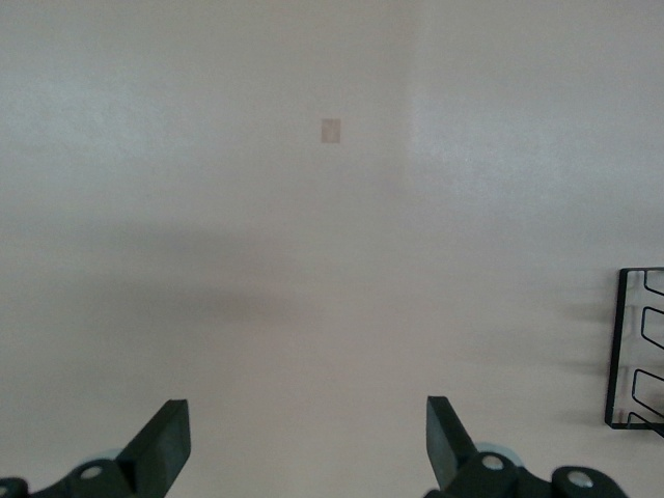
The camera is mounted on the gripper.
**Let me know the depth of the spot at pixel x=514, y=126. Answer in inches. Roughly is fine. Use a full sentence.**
From where the picture was taken, the spot at pixel x=514, y=126 is about 20 in away.

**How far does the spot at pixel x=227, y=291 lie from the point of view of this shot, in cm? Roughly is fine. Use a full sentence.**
Along the camera's viewing axis, the spot at pixel x=227, y=291 is 54 cm out.

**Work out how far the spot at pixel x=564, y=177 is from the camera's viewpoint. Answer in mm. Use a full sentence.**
The spot at pixel x=564, y=177 lies at roughly 513 mm from the camera.

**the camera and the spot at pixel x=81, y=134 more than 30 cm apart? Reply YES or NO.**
YES

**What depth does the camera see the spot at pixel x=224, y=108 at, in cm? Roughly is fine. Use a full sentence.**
Seen from the camera, the spot at pixel x=224, y=108 lies at a depth of 51 cm.

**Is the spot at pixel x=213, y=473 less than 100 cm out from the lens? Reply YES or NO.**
YES

